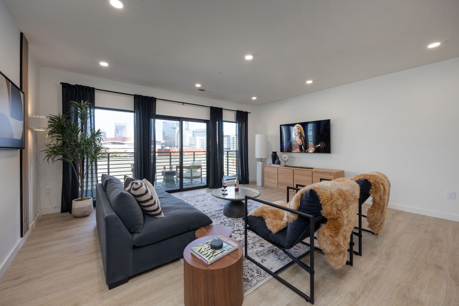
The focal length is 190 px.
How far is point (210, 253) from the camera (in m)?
1.422
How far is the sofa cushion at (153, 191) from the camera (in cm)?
265.8
